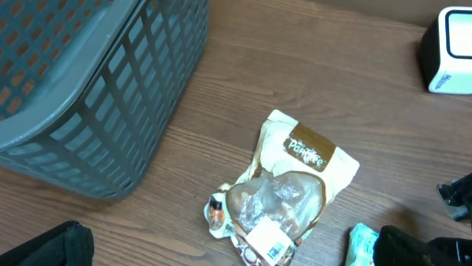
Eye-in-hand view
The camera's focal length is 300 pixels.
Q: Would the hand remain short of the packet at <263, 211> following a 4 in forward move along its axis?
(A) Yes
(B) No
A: A
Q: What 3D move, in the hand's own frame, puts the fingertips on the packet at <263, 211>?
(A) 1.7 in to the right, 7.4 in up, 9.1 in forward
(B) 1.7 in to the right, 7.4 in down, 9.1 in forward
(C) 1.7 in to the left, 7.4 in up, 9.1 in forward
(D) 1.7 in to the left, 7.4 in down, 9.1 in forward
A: B
